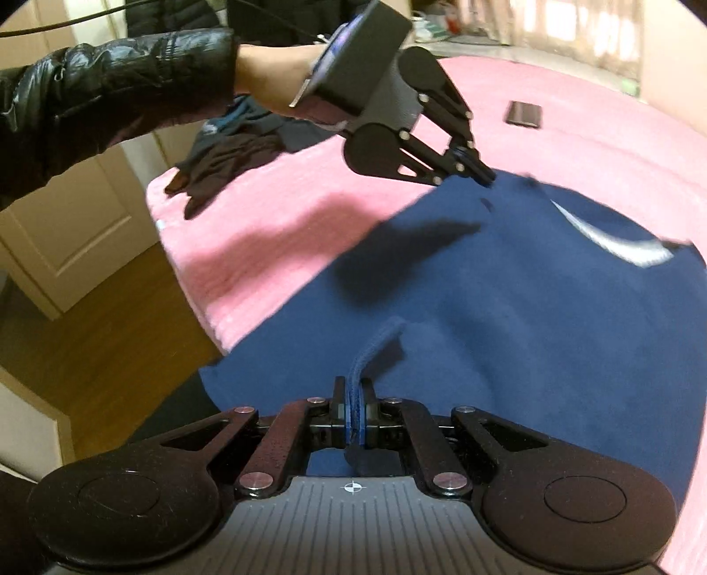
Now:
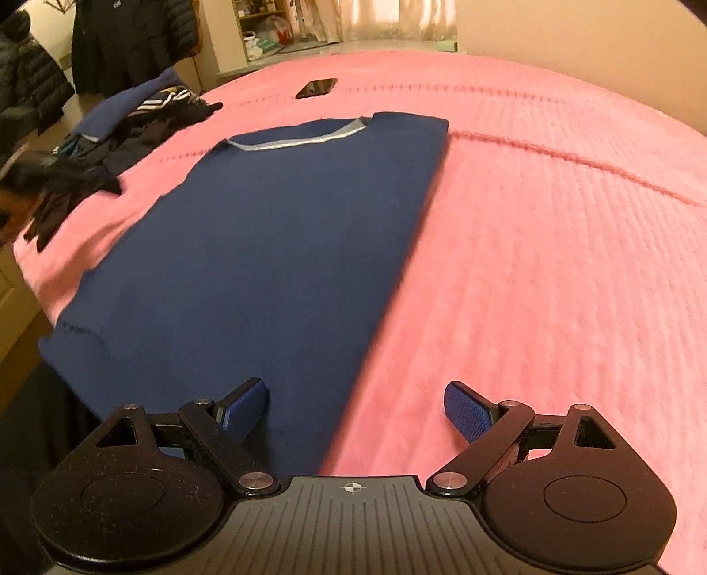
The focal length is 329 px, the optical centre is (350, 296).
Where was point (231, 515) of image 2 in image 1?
on the gripper
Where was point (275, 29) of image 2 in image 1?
[444, 15]
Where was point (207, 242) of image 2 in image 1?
[512, 346]
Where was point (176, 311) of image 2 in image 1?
hidden
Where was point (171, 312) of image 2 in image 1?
hidden
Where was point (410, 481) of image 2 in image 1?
on the gripper
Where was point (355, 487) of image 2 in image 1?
on the gripper
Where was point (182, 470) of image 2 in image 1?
on the gripper
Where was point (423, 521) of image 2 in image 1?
on the gripper
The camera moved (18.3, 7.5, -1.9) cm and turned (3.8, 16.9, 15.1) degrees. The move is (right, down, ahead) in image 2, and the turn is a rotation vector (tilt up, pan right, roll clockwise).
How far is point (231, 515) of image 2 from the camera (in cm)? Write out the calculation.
In image 1: it moves with the camera, so can't triangulate
Depth by eye ≈ 4.4 cm
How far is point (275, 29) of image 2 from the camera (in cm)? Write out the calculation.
In image 1: (444, 15)
Lens distortion: too large to triangulate
Depth by eye ≈ 167.0 cm
